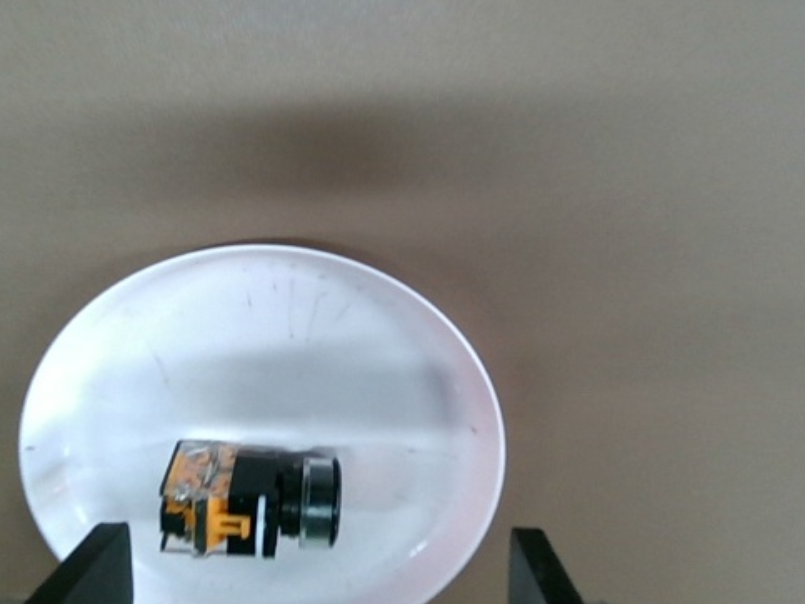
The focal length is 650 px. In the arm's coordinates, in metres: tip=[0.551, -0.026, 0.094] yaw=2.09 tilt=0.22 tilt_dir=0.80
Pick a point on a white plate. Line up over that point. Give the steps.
White plate: at (295, 347)
Where the gripper would land: (323, 379)
Offset right in the picture ≈ -0.010 m
Offset up in the picture ≈ 0.014 m
Picture right, in the arm's axes = (cos(yaw), sin(yaw)) = (cos(2.09), sin(2.09)) = (-0.496, 0.868)
Picture up, in the arm's axes = (-sin(yaw), cos(yaw)) = (-0.868, -0.496)
Move = offset right × picture right + offset up × picture up = -0.010 × (-0.496, 0.868) + 0.014 × (-0.868, -0.496) = (-0.007, -0.016) m
New position = tip + move = (0.551, -0.026) + (-0.007, -0.016) = (0.544, -0.042) m
Distance to move = √((-0.007)² + (-0.016)²) = 0.017 m
Lined up already (within 0.02 m)? 0.017 < 0.02, so yes
